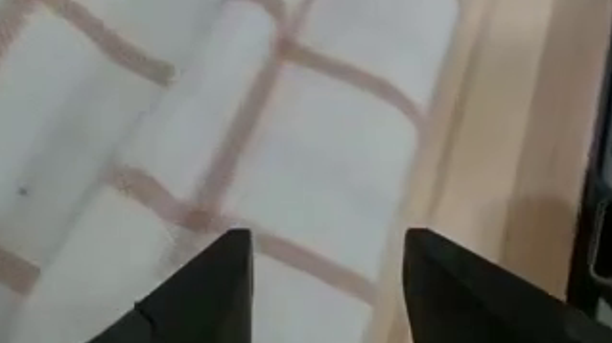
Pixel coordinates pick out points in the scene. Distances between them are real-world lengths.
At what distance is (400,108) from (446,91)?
2.8 cm

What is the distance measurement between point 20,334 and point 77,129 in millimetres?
47

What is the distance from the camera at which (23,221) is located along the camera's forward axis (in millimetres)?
132

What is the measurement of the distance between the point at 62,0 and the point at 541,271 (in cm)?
20.8

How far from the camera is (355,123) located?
0.200 meters

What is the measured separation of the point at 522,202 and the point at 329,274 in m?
0.109

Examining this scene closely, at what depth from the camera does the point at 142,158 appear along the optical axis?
0.152 metres

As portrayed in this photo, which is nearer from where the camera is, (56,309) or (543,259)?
(56,309)

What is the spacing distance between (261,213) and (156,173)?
33 millimetres

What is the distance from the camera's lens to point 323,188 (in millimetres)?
189

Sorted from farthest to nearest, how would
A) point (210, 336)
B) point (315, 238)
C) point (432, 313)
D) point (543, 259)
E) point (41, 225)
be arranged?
point (543, 259) > point (315, 238) > point (41, 225) > point (432, 313) > point (210, 336)

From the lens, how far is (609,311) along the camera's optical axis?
0.261 m

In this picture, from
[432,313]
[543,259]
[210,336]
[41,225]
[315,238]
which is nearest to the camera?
[210,336]

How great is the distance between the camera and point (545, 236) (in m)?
0.263

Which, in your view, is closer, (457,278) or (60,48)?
(457,278)

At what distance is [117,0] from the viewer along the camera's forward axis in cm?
15.2

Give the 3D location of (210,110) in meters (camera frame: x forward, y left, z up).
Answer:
(0.166, 0.026, 0.017)

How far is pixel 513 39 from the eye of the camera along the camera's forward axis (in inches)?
10.46

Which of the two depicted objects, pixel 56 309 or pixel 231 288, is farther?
pixel 56 309

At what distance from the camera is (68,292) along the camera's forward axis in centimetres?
13.7

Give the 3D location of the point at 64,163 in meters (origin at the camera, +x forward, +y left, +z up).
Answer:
(0.139, 0.055, 0.002)

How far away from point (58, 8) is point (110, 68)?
1.8 cm

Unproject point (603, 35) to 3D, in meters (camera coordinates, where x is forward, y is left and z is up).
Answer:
(0.320, -0.151, 0.069)
